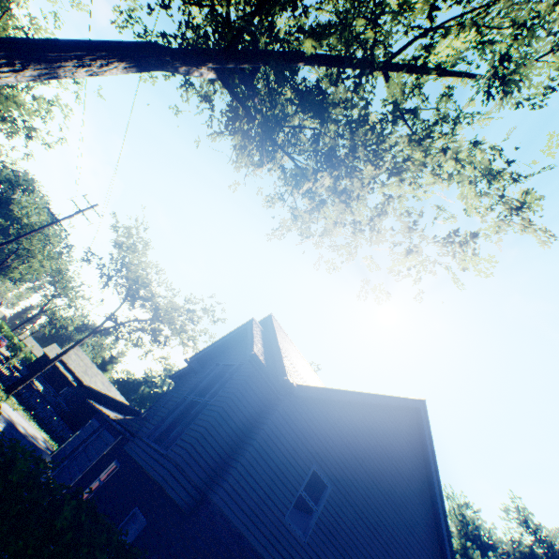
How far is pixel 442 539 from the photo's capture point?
11.5 metres

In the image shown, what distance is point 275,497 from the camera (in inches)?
325

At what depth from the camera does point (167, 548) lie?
6875 millimetres

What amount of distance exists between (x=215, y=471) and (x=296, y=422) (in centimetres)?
263

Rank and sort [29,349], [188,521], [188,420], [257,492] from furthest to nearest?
[29,349] > [188,420] > [257,492] > [188,521]

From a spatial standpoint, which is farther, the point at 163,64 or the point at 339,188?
the point at 339,188

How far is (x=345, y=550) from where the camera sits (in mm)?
9227

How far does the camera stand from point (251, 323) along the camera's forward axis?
1160 centimetres

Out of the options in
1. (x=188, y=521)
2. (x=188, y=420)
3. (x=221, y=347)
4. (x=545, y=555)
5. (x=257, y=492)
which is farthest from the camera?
(x=545, y=555)

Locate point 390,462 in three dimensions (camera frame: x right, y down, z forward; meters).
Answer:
(4.08, 6.73, 11.27)

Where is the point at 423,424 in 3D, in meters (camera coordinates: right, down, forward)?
(5.80, 5.83, 12.35)

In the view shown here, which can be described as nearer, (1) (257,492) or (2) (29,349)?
(1) (257,492)

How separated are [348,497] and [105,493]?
28.0ft

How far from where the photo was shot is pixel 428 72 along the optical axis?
8003 mm

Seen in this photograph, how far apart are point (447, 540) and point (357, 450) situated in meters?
5.39

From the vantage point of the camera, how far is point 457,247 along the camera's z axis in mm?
10819

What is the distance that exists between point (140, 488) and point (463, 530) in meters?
43.0

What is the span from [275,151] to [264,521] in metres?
11.6

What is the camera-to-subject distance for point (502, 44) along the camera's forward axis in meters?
6.80

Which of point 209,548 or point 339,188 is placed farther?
point 339,188

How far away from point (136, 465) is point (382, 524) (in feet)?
29.3

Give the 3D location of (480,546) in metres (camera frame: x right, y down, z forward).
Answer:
(21.49, 28.50, 33.18)

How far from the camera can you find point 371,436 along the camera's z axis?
36.1 feet
